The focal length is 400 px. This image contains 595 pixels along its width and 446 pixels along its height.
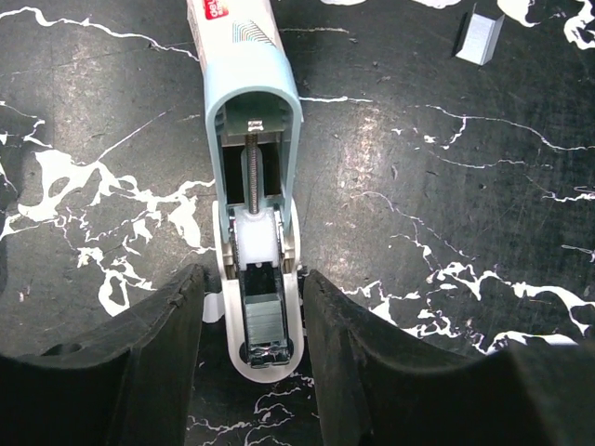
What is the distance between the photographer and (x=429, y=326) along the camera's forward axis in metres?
0.161

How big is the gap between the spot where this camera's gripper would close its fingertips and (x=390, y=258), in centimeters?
5.4

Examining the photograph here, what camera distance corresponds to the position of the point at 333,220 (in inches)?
6.21

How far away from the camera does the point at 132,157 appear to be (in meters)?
0.148

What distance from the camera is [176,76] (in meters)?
0.152

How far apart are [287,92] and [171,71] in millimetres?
88

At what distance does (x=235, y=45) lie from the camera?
0.291 feet

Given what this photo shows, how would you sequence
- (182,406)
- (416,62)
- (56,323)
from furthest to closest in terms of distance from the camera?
(416,62), (56,323), (182,406)

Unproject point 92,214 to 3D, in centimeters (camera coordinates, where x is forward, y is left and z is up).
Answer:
(14.4, 7.7, 0.3)

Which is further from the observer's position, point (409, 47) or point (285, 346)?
point (409, 47)

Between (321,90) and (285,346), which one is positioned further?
(321,90)

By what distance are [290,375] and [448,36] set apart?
149mm

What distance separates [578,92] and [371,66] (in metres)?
0.088

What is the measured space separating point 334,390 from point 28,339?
0.117 meters

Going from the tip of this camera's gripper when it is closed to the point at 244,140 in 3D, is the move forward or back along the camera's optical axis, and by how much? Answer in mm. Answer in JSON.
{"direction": "back", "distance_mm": 44}

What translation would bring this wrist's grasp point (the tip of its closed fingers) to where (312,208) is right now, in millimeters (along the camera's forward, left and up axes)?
(9, -23, 25)

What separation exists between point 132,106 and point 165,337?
0.328ft

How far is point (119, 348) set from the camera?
0.072 meters

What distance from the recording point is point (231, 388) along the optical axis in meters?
0.148

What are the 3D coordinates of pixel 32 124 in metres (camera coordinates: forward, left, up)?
(0.143, 0.101, 0.037)

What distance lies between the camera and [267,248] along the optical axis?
0.434ft

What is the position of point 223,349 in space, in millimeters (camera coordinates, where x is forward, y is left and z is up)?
(148, 28, -48)

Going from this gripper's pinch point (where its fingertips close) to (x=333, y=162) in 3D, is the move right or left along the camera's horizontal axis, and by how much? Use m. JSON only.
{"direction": "right", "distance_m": 0.031}

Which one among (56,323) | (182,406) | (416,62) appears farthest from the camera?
(416,62)

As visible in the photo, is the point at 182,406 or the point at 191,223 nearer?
the point at 182,406

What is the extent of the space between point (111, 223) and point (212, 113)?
0.082m

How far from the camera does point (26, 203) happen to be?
0.462 feet
